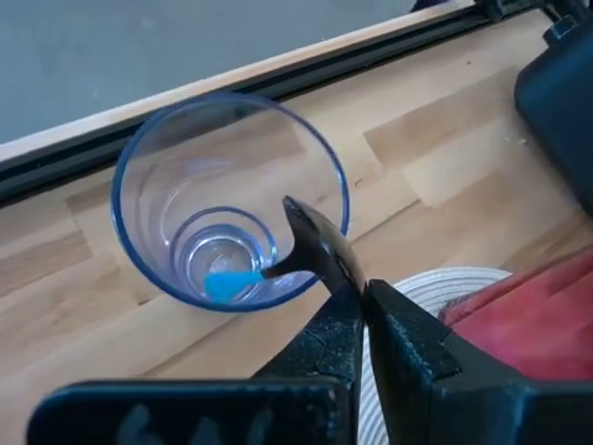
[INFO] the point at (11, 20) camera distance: 121.8 cm
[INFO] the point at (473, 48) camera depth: 41.7 cm
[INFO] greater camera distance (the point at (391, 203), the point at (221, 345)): the point at (391, 203)
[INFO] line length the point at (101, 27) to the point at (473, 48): 123.4 cm
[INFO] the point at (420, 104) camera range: 37.7 cm
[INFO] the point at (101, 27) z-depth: 127.5 cm
